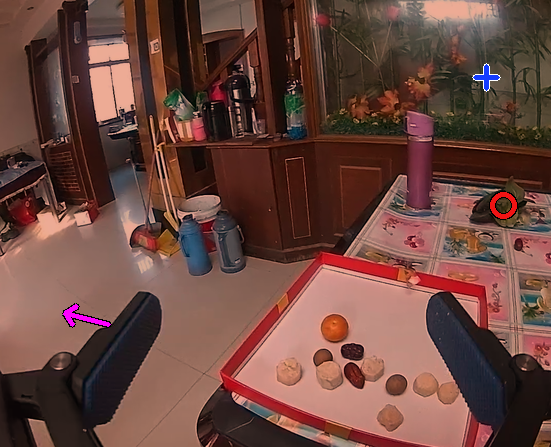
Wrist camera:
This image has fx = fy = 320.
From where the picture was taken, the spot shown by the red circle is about 0.52 m away.
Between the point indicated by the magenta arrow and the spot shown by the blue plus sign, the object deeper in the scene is the point indicated by the magenta arrow.
